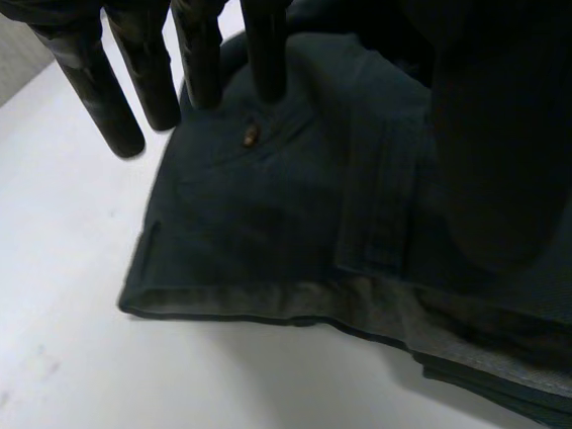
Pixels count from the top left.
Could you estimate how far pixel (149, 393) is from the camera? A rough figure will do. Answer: 21 centimeters
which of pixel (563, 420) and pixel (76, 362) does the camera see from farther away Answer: Pixel (76, 362)
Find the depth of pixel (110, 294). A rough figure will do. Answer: 27 centimeters
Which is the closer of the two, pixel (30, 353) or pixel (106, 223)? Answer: Pixel (30, 353)
